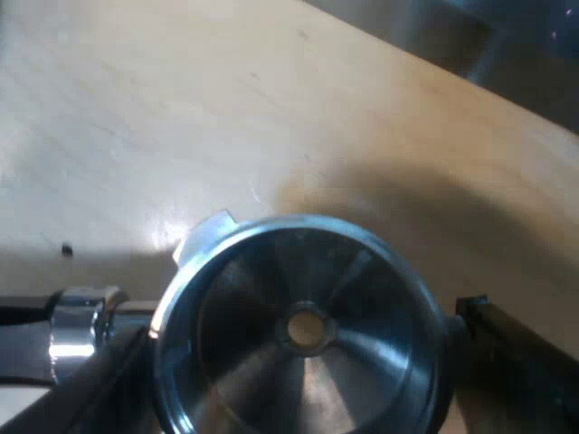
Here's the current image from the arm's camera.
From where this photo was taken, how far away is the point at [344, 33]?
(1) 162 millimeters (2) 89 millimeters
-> (1) 162 millimeters
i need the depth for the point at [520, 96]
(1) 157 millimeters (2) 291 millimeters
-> (1) 157 millimeters
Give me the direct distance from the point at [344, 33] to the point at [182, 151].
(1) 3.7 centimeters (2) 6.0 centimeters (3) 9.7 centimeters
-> (2) 6.0 centimeters
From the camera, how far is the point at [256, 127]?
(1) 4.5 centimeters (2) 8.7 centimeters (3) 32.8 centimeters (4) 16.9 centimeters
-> (4) 16.9 centimeters
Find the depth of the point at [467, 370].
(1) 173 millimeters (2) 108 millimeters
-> (2) 108 millimeters
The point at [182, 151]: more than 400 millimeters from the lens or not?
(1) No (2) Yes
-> (1) No
